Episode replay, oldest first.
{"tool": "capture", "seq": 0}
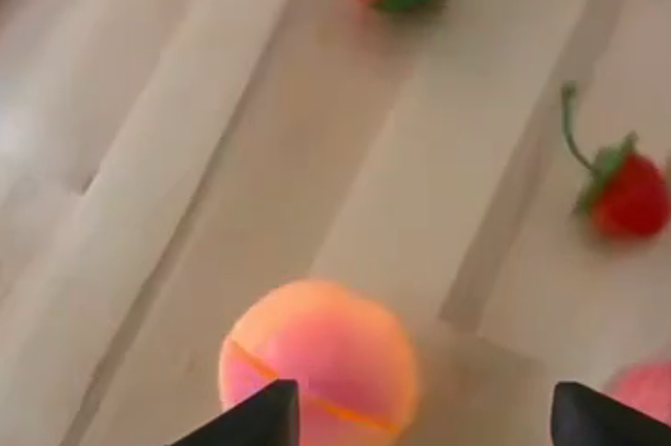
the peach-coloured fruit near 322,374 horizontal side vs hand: Left
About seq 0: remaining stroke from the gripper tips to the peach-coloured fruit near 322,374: 4 cm
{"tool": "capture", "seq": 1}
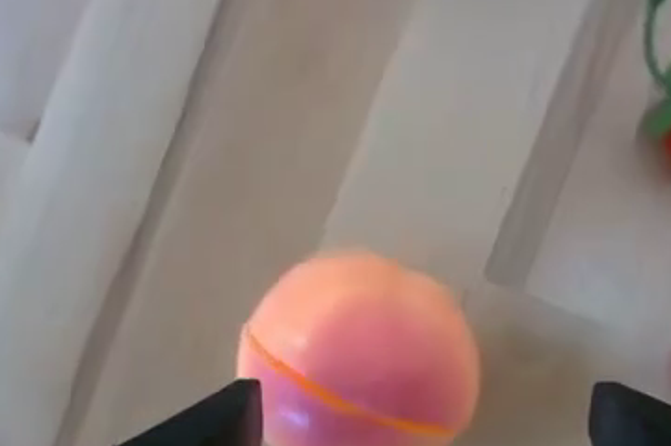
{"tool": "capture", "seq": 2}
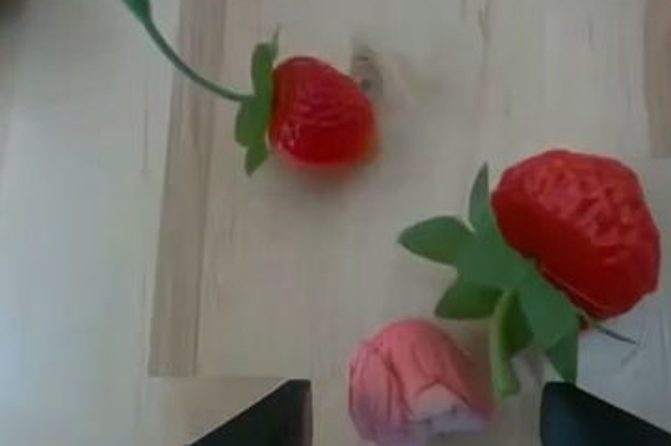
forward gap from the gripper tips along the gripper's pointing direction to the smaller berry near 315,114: 3 cm
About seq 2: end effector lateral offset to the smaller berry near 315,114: Left 2 cm
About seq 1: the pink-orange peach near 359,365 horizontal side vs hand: Left
